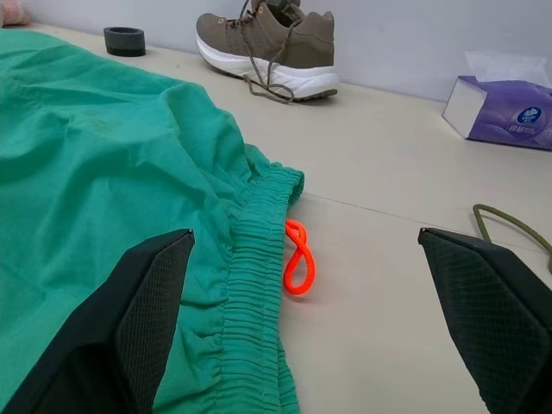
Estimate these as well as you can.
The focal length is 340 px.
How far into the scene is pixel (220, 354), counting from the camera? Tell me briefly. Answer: Along the camera's viewing axis, pixel (220, 354) is 140mm out.
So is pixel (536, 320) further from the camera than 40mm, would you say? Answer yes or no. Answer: yes
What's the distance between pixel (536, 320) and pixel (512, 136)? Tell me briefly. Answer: The distance of pixel (536, 320) from pixel (512, 136) is about 520mm.
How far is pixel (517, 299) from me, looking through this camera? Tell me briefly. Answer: From the viewpoint of this photo, pixel (517, 299) is 63mm away.
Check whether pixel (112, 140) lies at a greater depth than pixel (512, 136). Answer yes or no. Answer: no
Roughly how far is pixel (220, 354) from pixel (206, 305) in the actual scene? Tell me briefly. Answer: From pixel (220, 354) to pixel (206, 305) it is 25mm.
